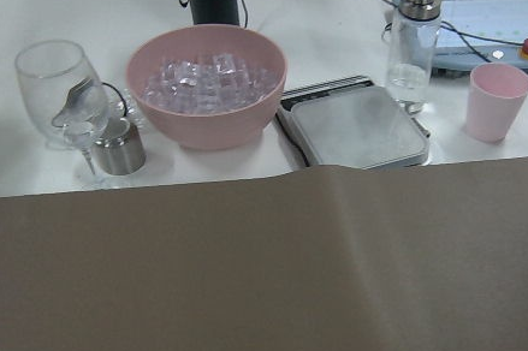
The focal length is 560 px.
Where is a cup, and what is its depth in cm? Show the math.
Location: (488, 97)
Edge pixels: (469, 89), (516, 113)
Apparent size = √((516 − 469)² + (113 − 89)²) = 53 px
True size ≈ 6.9 cm
Distance from the camera = focal length × true size / apparent size = 560 × 6.9 / 53 = 72.9 cm
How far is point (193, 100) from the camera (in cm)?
72.0
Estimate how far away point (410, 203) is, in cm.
54.3
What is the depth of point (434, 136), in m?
0.771
